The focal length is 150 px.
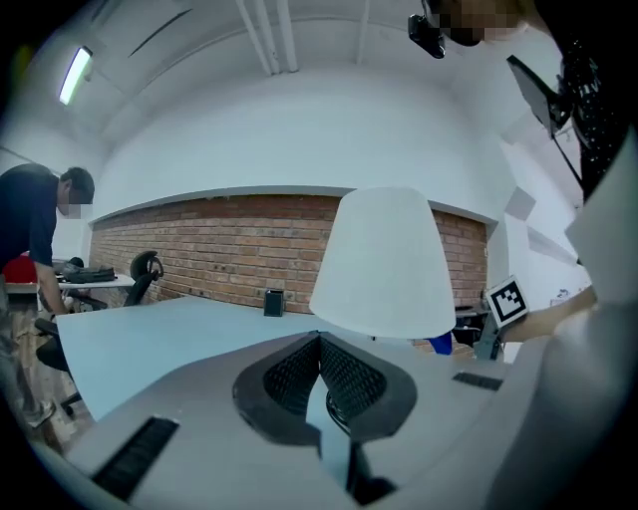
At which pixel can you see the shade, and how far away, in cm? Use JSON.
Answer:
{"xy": [384, 264], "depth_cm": 15.0}

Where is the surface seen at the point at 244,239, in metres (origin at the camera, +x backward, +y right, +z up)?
(-0.871, -0.453, 0.105)

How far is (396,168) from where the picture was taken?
0.734 metres

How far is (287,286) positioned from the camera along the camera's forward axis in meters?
0.835

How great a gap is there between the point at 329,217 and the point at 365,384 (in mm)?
853

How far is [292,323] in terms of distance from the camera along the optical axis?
66.4cm

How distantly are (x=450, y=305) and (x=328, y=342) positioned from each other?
0.504 feet

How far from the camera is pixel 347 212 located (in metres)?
0.197

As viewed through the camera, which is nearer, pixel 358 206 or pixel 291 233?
pixel 358 206

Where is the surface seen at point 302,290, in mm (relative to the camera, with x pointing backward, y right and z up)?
(-830, -89, -191)

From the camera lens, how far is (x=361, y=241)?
0.168m

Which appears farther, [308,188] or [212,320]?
[308,188]

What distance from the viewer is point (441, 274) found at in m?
0.147

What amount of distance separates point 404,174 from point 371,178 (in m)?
0.210

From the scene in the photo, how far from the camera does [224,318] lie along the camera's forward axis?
605 mm

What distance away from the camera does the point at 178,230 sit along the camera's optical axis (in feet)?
2.960

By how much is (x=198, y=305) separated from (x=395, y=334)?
96.3 cm

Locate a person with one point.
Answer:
[40, 229]

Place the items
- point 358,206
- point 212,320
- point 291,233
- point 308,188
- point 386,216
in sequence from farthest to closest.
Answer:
point 291,233 → point 308,188 → point 212,320 → point 358,206 → point 386,216
